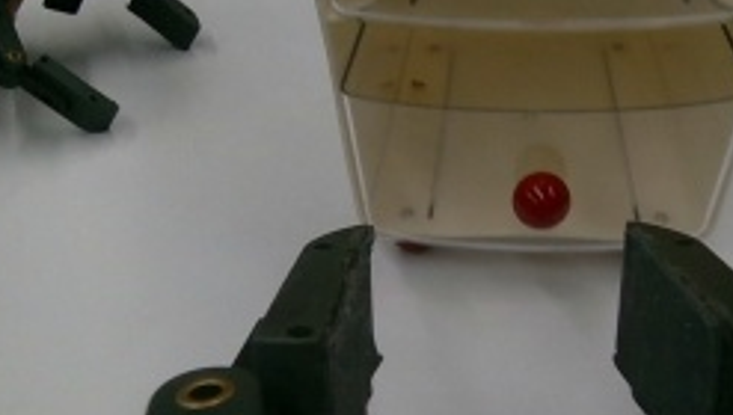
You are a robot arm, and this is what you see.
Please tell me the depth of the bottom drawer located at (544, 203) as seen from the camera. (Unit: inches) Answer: roughly 8 in
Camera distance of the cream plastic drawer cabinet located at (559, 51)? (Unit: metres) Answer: roughly 0.18 m
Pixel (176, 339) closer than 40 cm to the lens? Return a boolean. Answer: true
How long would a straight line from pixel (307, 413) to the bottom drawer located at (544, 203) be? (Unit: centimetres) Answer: roughly 15 cm
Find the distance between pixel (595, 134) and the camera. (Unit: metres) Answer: roughly 0.20 m
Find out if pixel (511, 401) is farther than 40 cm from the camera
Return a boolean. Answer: false
